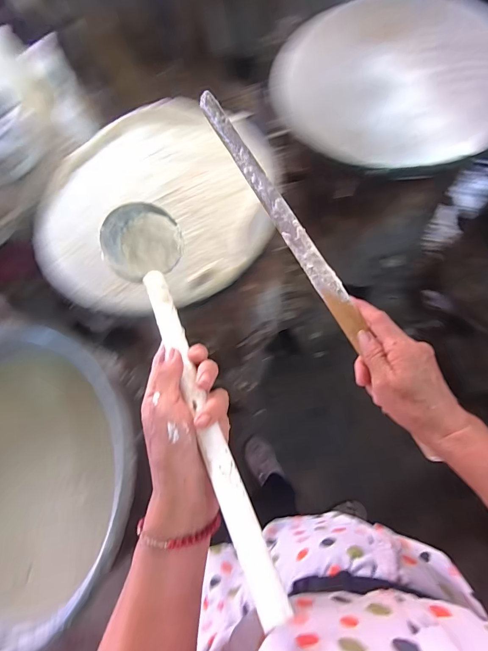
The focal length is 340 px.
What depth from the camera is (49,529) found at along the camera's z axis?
67.7 centimetres

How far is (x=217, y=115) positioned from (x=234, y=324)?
39.0cm

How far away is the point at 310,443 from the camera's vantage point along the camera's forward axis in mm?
1269

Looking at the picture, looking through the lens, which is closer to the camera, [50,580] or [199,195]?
[199,195]

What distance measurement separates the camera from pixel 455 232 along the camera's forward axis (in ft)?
3.071

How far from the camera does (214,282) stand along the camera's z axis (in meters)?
0.488

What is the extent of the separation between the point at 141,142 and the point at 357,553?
651mm

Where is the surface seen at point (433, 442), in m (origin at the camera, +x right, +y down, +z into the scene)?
(0.162, 0.100, 0.292)

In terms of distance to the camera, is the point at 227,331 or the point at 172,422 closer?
the point at 172,422

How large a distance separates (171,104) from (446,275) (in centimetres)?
77.0

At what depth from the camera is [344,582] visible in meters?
0.318

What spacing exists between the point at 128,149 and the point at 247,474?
40.07 inches

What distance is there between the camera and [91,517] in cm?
68.9

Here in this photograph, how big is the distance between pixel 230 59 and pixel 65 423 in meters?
1.227

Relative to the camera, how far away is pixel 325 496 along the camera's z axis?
3.983 feet

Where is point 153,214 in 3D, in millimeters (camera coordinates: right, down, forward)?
(-104, -127, 391)

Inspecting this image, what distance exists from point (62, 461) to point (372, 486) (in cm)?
96.6

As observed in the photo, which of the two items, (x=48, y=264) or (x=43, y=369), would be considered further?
(x=43, y=369)

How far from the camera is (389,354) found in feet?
1.037

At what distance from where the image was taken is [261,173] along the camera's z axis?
348 millimetres

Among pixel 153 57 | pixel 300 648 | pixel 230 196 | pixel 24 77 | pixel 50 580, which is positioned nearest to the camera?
pixel 300 648

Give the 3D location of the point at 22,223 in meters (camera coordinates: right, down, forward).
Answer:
(-0.461, -0.212, 0.708)

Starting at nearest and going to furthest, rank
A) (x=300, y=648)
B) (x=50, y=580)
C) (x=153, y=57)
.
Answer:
(x=300, y=648), (x=50, y=580), (x=153, y=57)
